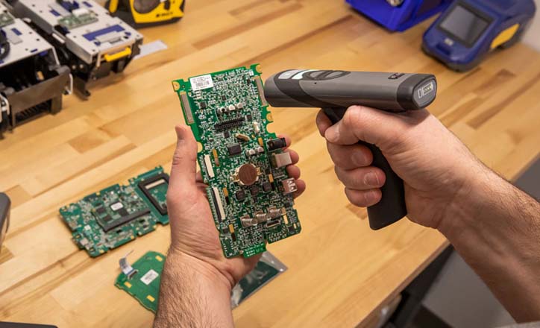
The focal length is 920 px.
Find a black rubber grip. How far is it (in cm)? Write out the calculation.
Location: (388, 190)
Edges: (342, 108), (397, 220)
Apparent span = √((397 - 342)² + (220 - 108)²) = 125 px
Real span ≈ 12.1 cm
Depth = focal length · real span / apparent span = 920 · 12.1 / 125 = 89.1 cm
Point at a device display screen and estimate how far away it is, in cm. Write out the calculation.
Location: (464, 25)
Edges: (444, 19), (484, 30)
Apparent span = √((484 - 444)² + (30 - 19)²) = 41 px
Real span ≈ 6.1 cm
Depth = focal length · real span / apparent span = 920 · 6.1 / 41 = 136.9 cm
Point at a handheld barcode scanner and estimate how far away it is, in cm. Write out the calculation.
Location: (364, 95)
Edges: (312, 69), (406, 214)
Apparent span = √((406 - 312)² + (214 - 69)²) = 173 px
Real span ≈ 15.6 cm
Depth = focal length · real span / apparent span = 920 · 15.6 / 173 = 83.0 cm
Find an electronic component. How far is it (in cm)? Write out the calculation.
Location: (239, 159)
Edges: (217, 72), (263, 250)
Apparent span = √((263 - 217)² + (250 - 72)²) = 184 px
Real span ≈ 17.9 cm
Depth = focal length · real span / apparent span = 920 · 17.9 / 184 = 89.5 cm
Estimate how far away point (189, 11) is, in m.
1.35
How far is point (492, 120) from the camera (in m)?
1.25
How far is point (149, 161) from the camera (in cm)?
107.9
